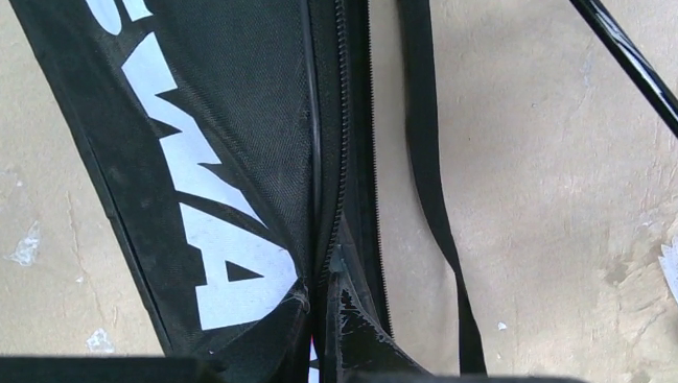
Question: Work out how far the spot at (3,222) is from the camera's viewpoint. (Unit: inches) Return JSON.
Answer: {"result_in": 10.3}

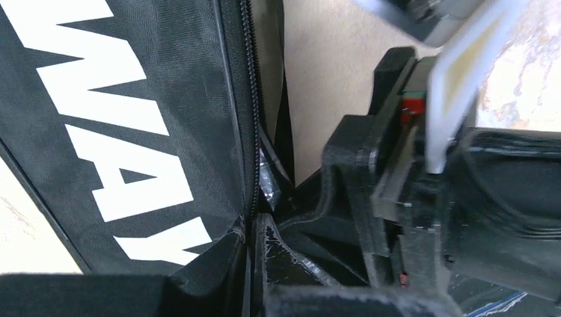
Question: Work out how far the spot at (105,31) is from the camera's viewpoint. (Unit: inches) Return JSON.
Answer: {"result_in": 6.4}

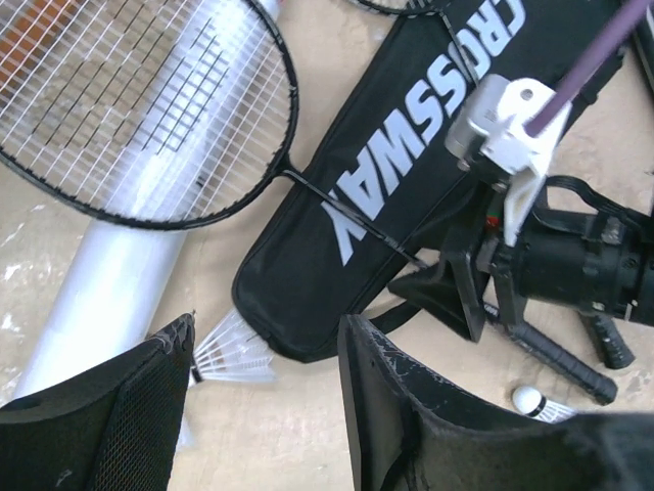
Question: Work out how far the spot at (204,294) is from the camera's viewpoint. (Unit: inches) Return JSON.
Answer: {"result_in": 13.9}

